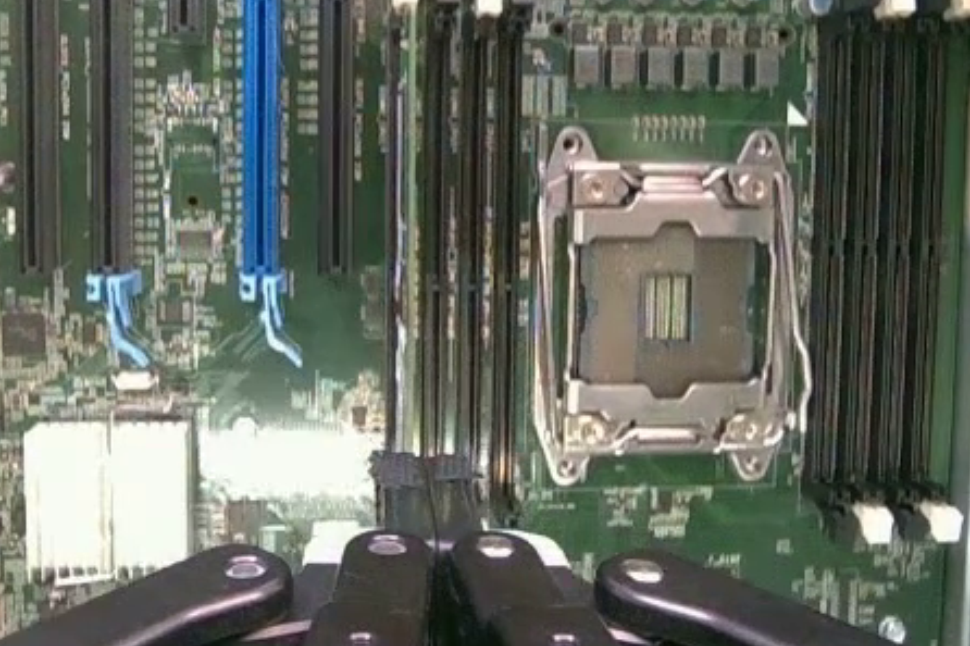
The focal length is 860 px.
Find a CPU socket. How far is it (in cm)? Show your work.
Pixel: (666, 318)
Edge pixels: (670, 164), (670, 451)
Span in pixels = 451 - 164 = 287 px
True span: about 8.4 cm
Distance from the camera = focal length * true span / span in pixels = 860 * 8.4 / 287 = 25.2 cm
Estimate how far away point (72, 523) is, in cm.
23.6
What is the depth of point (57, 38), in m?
0.238
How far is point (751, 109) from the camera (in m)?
0.251
